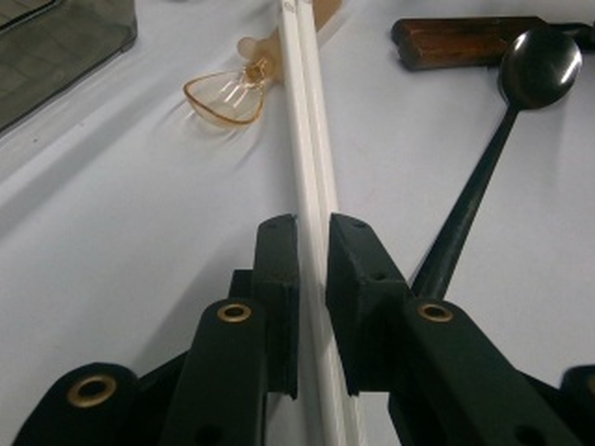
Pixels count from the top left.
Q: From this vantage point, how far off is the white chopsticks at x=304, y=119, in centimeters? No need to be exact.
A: 15 centimeters
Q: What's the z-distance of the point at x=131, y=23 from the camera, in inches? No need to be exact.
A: 6 inches
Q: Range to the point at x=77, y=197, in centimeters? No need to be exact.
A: 12 centimeters
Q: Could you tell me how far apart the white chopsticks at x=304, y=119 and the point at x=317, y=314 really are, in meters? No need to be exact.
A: 0.08 meters
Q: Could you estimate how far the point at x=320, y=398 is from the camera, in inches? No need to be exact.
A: 4 inches
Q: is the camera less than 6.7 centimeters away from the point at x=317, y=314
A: no
